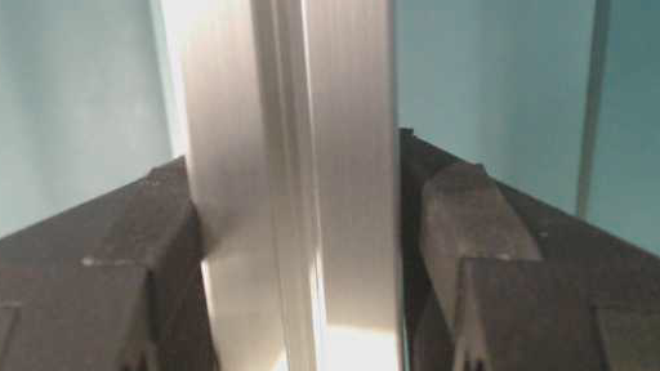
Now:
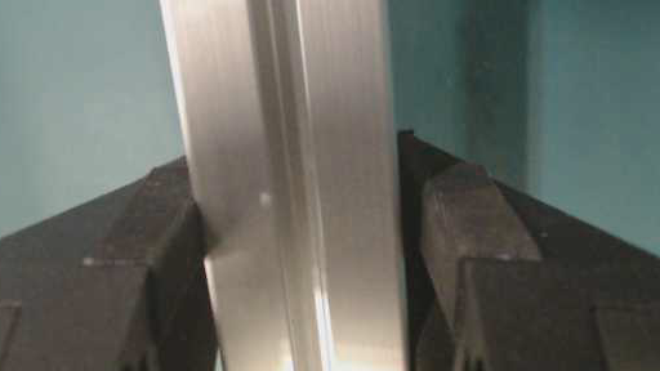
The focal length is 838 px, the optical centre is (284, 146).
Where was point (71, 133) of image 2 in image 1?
out of view
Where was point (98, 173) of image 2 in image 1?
out of view
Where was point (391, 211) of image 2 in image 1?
moved
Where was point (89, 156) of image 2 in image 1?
out of view
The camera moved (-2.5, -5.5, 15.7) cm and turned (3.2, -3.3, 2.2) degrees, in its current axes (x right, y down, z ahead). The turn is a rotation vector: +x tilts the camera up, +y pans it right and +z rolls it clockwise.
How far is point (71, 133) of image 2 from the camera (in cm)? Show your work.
Same point in image 1: out of view, so can't triangulate
Depth ~ 21.1 cm
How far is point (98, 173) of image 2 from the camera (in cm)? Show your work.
Same point in image 1: out of view, so can't triangulate
Depth ~ 21.4 cm
